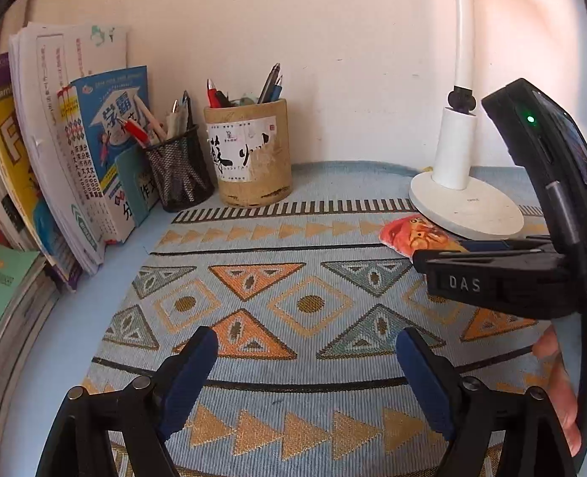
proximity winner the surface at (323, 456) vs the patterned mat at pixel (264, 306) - the surface at (323, 456)
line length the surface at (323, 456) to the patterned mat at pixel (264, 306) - 0.113m
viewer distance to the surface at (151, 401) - 0.060m
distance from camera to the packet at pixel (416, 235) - 0.205m
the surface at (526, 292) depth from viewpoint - 0.065m
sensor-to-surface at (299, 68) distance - 0.285m
